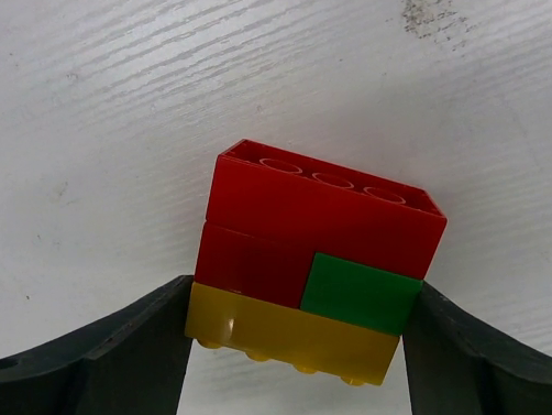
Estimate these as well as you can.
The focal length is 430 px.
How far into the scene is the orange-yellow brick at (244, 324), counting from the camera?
12.4 cm.
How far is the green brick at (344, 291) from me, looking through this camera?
12.0 cm.
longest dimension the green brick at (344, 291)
3.0 cm.
